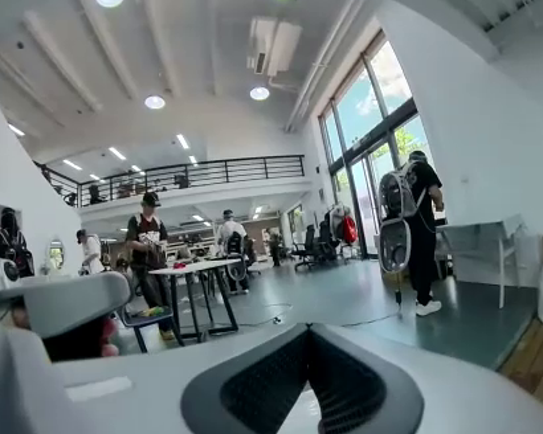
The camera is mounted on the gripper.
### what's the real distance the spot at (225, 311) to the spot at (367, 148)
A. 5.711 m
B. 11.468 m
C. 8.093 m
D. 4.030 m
D

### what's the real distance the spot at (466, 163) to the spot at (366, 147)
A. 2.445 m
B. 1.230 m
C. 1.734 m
A

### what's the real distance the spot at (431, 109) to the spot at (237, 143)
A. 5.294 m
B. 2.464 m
A

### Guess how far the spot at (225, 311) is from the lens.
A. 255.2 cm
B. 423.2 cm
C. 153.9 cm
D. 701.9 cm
A

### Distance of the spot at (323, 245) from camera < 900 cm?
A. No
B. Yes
B

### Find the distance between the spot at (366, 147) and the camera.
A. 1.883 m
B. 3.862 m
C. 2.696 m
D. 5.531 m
B

